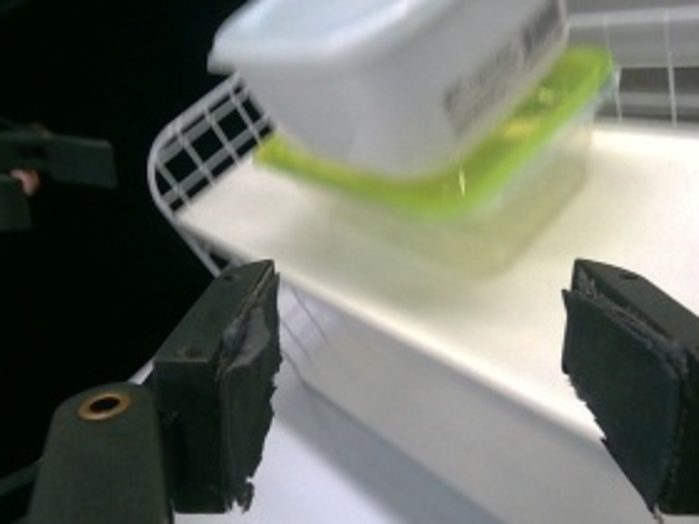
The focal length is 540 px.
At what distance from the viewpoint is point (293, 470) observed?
1.454ft

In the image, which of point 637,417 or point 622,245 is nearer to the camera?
point 637,417

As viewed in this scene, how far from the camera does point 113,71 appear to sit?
106.1 centimetres

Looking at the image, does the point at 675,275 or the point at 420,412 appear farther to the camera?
the point at 420,412

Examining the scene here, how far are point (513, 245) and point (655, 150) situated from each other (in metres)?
0.08

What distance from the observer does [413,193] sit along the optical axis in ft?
0.70

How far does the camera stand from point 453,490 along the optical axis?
14.63 inches

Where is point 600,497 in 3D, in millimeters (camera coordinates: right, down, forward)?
(150, 141, 313)

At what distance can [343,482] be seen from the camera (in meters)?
0.42

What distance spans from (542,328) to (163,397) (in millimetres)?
159

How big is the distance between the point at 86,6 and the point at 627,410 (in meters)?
1.18

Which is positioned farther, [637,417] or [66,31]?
[66,31]

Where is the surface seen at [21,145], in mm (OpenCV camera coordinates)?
(-183, -65, 311)

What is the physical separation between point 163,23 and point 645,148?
42.60 inches

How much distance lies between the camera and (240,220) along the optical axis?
0.36 meters

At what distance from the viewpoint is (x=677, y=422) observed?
0.228ft

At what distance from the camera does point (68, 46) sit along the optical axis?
39.63 inches

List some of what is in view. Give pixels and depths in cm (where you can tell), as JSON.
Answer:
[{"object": "green lid", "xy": [498, 158], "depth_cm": 20.5}, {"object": "clear box", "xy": [473, 228]}, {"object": "tub", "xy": [398, 63]}]
